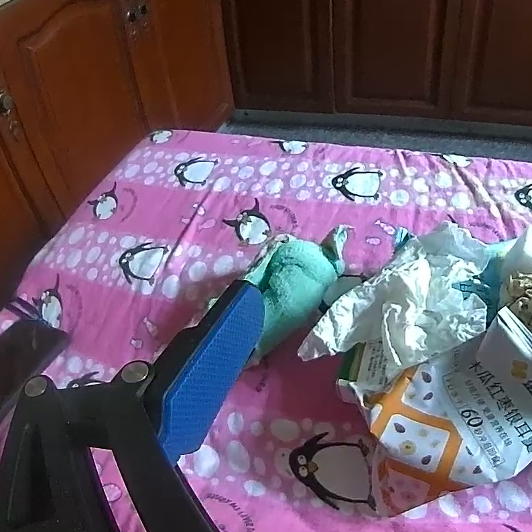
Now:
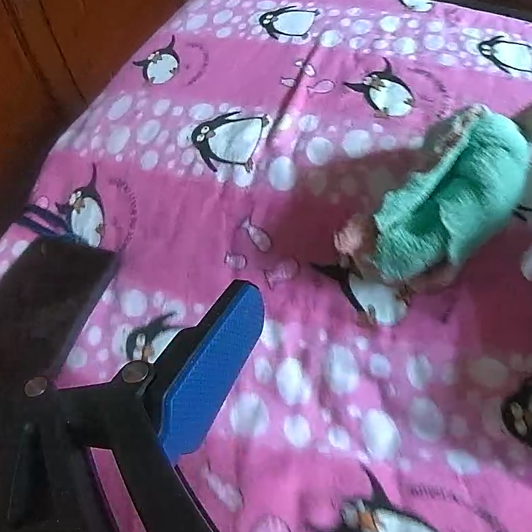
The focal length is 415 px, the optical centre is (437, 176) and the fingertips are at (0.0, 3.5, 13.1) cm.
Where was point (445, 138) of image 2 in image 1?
[255, 261]
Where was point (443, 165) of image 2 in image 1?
[249, 280]
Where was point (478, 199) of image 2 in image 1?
[274, 304]
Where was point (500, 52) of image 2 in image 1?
[351, 183]
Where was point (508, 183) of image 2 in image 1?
[299, 291]
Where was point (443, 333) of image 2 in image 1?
[256, 399]
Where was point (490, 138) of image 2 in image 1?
[288, 259]
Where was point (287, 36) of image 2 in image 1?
[191, 183]
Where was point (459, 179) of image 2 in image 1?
[268, 289]
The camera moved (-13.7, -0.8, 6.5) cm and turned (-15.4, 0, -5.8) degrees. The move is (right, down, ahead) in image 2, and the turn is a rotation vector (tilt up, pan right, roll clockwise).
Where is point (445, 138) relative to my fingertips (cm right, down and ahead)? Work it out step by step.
In image 1: (255, 261)
Lens distortion: too large to triangulate
Depth ≈ 21.5 cm
Right of the camera = (x − centre x) × depth / focal length = (445 − 437) × 21.5 / 415 = 0.4 cm
Down from the camera = (y − centre y) × depth / focal length = (138 − 176) × 21.5 / 415 = -2.0 cm
From the fingertips = (right, down, depth) − fingertips = (0.4, -2.0, 21.5) − (0.0, 3.5, 13.1) = (0.4, -5.5, 8.4) cm
Would closing now pinch that exact spot? no
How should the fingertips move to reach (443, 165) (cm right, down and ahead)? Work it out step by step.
In image 1: (249, 280)
Lens distortion: too large to triangulate
Depth ≈ 21.2 cm
Right of the camera = (x − centre x) × depth / focal length = (443 − 437) × 21.2 / 415 = 0.3 cm
Down from the camera = (y − centre y) × depth / focal length = (165 − 176) × 21.2 / 415 = -0.6 cm
From the fingertips = (right, down, depth) − fingertips = (0.3, -0.6, 21.2) − (0.0, 3.5, 13.1) = (0.3, -4.1, 8.1) cm
Would closing now pinch that exact spot? no
